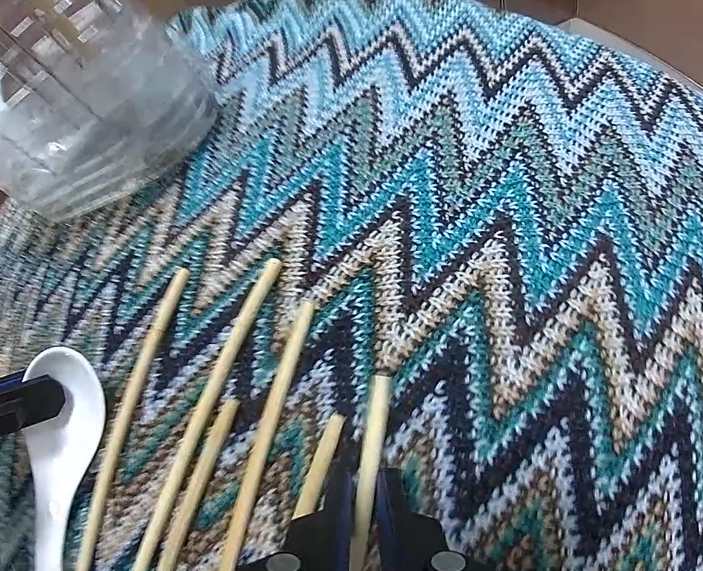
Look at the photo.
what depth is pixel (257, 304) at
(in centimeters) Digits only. 18.8
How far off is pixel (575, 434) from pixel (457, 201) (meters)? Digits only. 0.116
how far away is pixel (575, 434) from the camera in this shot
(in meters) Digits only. 0.134
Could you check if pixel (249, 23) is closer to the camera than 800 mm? Yes.
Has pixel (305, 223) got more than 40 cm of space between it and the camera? No.
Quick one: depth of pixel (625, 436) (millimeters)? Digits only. 128
